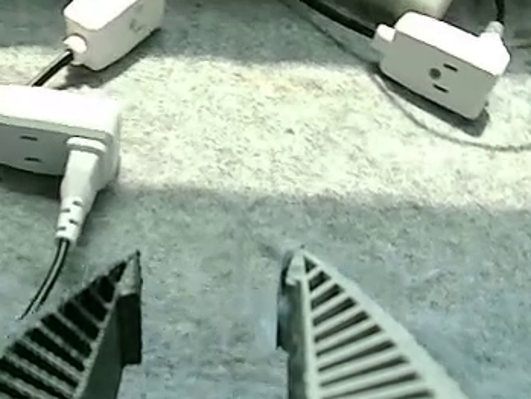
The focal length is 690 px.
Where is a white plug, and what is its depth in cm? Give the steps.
Position in the image: (448, 64)
Edge pixels: (392, 26), (498, 79)
Span in the image = sqrt((498 - 392)**2 + (79 - 26)**2) = 119 px
Real span ~ 5.1 cm
Distance from the camera = focal length * real span / span in the image = 690 * 5.1 / 119 = 29.6 cm
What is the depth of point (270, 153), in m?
0.290
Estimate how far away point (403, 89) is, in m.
0.329
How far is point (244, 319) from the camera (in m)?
0.239
